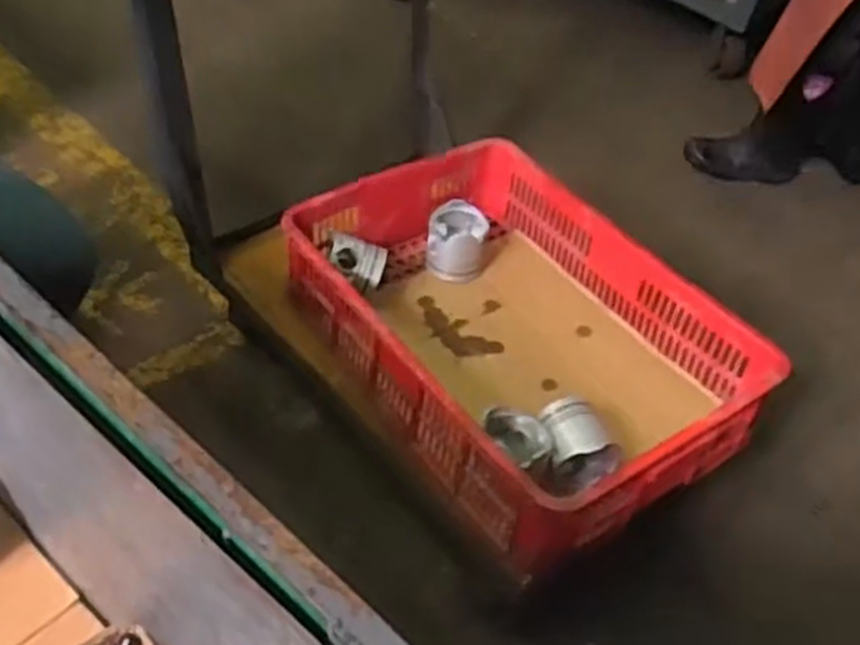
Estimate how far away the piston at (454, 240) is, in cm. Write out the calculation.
Edges: (458, 199), (458, 281)
Real size ≈ 12.9 cm
Size in the image = 281 − 199 = 82 px
Focal length ≈ 900 px
Depth = focal length × real size ÷ size in the image = 900 × 12.9 ÷ 82 = 141.6 cm
